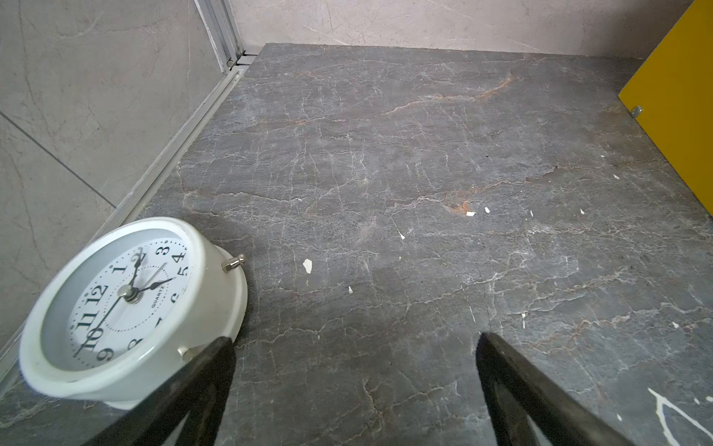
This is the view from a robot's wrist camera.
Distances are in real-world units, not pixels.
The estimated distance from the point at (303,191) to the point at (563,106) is 29 centimetres.
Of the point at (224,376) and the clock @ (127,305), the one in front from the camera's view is the point at (224,376).
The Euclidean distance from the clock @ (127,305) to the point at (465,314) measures 18 centimetres.
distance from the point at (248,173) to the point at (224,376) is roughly 17 centimetres
